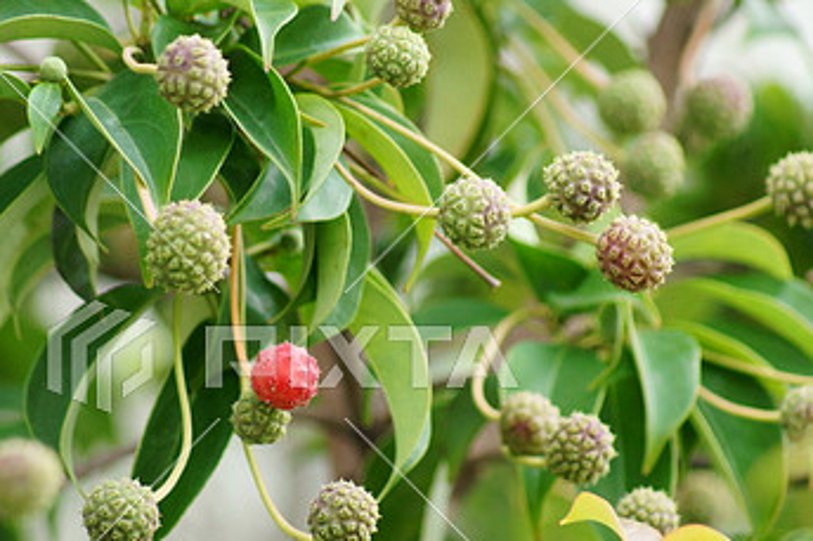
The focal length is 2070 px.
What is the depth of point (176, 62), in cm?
47.0
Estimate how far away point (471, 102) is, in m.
0.63
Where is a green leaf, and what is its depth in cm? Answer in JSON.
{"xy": [204, 431], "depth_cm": 51.0}
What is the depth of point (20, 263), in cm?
55.1
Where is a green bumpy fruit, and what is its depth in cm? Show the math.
Location: (187, 249)
Endpoints: (180, 291), (197, 201)
Apparent size = sqrt((197 - 180)**2 + (291 - 201)**2) = 92 px
True size ~ 2.0 cm
Distance from the camera = focal length * true size / apparent size = 2070 * 2.0 / 92 = 45.0 cm
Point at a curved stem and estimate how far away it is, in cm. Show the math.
Location: (183, 407)
Endpoints: (168, 494), (180, 294)
Apparent size = sqrt((180 - 168)**2 + (494 - 294)**2) = 200 px
True size ~ 4.8 cm
Distance from the camera = focal length * true size / apparent size = 2070 * 4.8 / 200 = 49.7 cm
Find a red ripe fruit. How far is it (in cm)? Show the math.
Location: (284, 376)
Endpoints: (254, 372), (317, 379)
Apparent size = sqrt((317 - 254)**2 + (379 - 372)**2) = 63 px
True size ~ 1.5 cm
Distance from the camera = focal length * true size / apparent size = 2070 * 1.5 / 63 = 49.3 cm
